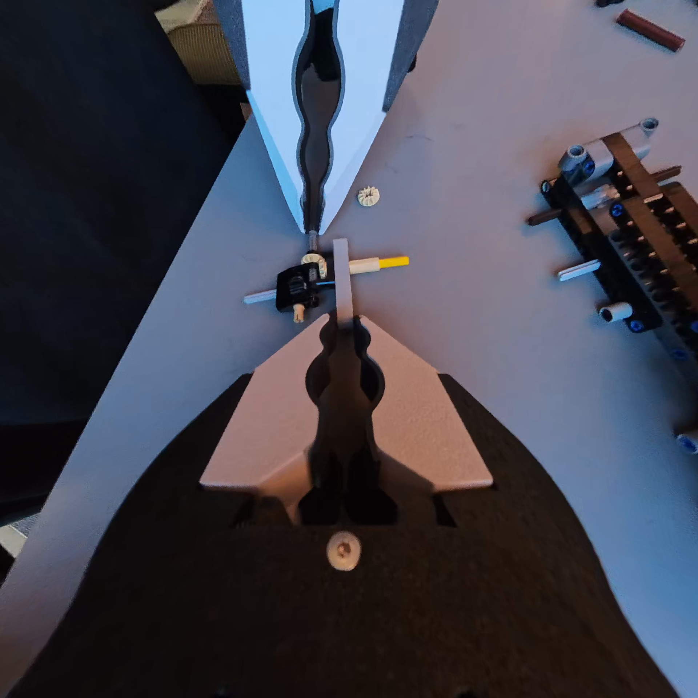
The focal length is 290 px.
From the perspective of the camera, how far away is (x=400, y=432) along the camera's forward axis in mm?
76

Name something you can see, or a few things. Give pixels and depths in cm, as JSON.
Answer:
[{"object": "grey beam", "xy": [342, 280], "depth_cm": 15.5}, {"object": "brown axle", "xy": [650, 30], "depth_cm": 16.4}, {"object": "yellow-tipped axle", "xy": [393, 262], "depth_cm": 15.5}, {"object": "large black lego build", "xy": [634, 233], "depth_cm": 12.3}, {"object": "grey table", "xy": [491, 378], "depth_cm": 13.6}, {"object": "black connector", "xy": [296, 289], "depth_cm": 15.5}]

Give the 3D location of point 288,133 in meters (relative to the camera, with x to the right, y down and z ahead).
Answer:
(-0.028, -0.100, 0.135)

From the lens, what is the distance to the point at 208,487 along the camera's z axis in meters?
0.064

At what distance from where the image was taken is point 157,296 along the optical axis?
0.605 feet

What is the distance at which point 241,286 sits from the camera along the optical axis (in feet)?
0.576

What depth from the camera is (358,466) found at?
13.6 cm

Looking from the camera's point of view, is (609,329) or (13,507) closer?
(609,329)

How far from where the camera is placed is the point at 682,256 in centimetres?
11.4

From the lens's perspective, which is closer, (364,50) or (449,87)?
(364,50)

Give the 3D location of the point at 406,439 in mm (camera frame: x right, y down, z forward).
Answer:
(14, 23, 74)

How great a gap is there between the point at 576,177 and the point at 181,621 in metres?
0.207

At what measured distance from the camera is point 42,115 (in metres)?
0.154

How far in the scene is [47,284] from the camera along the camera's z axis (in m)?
0.169

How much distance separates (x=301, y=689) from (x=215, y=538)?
2.5cm

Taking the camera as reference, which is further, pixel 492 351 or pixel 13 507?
pixel 13 507

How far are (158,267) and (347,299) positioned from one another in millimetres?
159

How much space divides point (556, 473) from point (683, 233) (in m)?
0.111
